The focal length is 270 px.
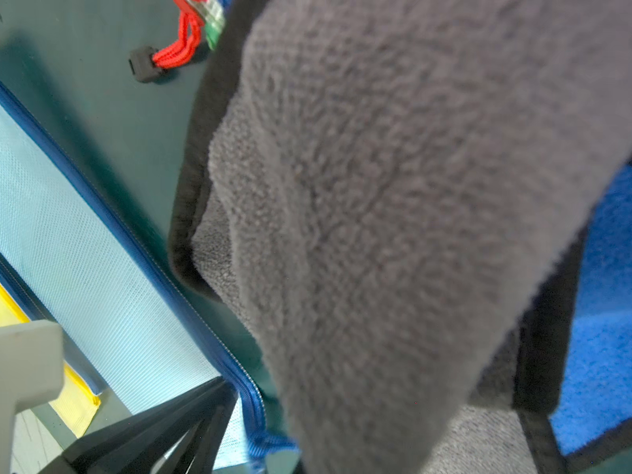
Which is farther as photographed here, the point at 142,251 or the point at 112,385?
the point at 112,385

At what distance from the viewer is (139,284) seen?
0.673ft

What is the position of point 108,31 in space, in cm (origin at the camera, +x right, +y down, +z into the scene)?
(-10.5, -9.7, 14.3)

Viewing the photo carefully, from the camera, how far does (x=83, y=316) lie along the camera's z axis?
0.275m

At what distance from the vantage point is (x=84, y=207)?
0.670 ft

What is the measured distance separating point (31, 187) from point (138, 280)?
12.0 cm

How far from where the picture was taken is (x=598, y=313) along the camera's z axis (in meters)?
0.081

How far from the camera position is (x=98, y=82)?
159mm

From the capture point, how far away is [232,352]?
0.189m

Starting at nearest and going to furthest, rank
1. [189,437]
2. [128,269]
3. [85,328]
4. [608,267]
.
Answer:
[608,267], [189,437], [128,269], [85,328]

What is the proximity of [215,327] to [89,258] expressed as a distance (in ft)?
0.410

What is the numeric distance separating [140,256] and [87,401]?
319 millimetres

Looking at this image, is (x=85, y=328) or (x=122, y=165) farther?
(x=85, y=328)

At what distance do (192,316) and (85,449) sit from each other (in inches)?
3.05

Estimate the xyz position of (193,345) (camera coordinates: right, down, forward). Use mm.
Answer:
(-88, 74, 201)

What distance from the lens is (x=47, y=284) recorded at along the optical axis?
0.948 ft

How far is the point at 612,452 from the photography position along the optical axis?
0.093 m
